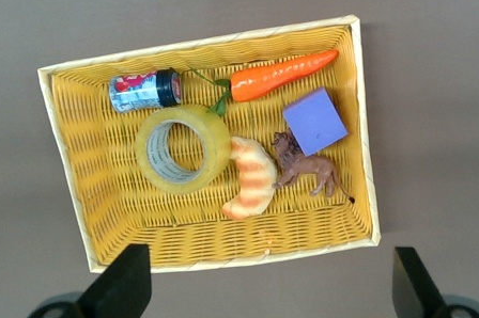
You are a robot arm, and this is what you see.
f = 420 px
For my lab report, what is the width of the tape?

About 12.1 cm.

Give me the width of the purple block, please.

About 5.9 cm.

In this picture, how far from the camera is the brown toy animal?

About 53.8 cm.

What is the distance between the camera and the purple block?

About 50.3 cm.

